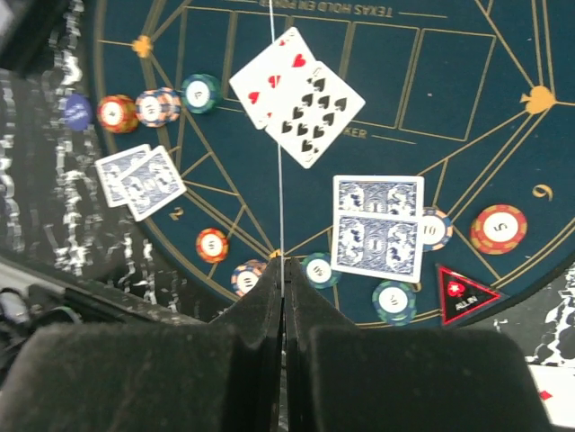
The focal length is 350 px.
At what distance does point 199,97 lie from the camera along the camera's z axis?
37.5cm

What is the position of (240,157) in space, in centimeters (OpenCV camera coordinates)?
(-5.3, -7.0, 39.5)

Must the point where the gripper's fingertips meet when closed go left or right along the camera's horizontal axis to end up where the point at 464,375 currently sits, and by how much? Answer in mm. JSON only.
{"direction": "right", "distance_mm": 17}

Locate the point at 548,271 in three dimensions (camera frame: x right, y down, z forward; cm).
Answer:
(23.6, 4.7, 31.5)

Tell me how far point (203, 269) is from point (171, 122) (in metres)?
0.182

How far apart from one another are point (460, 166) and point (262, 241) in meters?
0.219

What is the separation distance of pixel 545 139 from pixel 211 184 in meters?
0.332

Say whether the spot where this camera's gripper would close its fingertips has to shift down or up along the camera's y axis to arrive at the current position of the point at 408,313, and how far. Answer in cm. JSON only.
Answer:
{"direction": "down", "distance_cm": 7.4}

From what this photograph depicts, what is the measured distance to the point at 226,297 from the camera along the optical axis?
1.440 ft

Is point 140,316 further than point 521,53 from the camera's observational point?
Yes

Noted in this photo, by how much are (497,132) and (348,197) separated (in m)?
0.144

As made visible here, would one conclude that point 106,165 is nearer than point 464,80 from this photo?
No

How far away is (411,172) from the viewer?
0.337 m

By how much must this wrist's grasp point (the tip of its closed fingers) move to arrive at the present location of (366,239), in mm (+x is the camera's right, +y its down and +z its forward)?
(80, 1, 205)

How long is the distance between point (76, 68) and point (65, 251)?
262 mm

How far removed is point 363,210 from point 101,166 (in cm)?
34.5

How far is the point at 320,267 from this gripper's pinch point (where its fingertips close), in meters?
0.233

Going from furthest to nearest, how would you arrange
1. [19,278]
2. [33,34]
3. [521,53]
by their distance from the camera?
1. [19,278]
2. [33,34]
3. [521,53]

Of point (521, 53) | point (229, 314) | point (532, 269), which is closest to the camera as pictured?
point (229, 314)

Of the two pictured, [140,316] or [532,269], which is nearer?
[532,269]

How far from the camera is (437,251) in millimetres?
343

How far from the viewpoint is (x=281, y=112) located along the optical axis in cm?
36.9

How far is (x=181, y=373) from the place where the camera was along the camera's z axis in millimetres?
31

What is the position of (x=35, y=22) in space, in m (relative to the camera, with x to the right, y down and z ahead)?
(-0.311, -0.243, 0.429)

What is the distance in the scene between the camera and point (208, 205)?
16.56 inches

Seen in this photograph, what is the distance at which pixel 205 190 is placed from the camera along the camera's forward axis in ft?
1.373

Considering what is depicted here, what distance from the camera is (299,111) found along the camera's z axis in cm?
36.2
